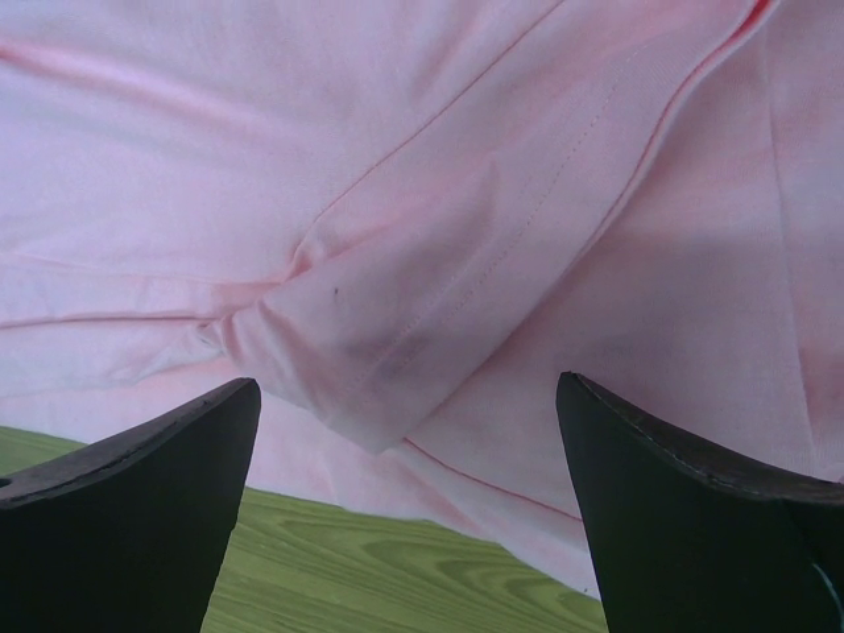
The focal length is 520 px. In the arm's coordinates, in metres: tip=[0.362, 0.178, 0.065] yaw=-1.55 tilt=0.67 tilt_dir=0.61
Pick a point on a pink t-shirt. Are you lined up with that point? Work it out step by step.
Pink t-shirt: at (435, 198)
Going straight down, the gripper lands at: (432, 362)
Offset right in the picture ≈ -0.003 m
Offset up in the picture ≈ 0.050 m
Picture right, in the arm's axes = (cos(yaw), sin(yaw)) = (cos(-1.55), sin(-1.55)) = (0.021, -1.000)
Picture up, in the arm's axes = (-sin(yaw), cos(yaw)) = (1.000, 0.021)
Move = offset right × picture right + offset up × picture up = -0.003 × (0.021, -1.000) + 0.050 × (1.000, 0.021) = (0.050, 0.004) m
Goal = tip + move = (0.362, 0.178) + (0.050, 0.004) = (0.412, 0.182) m
Distance to move = √(0.050² + 0.004²) = 0.050 m
Lined up (within 0.02 m)? 0.050 ≥ 0.02, so no
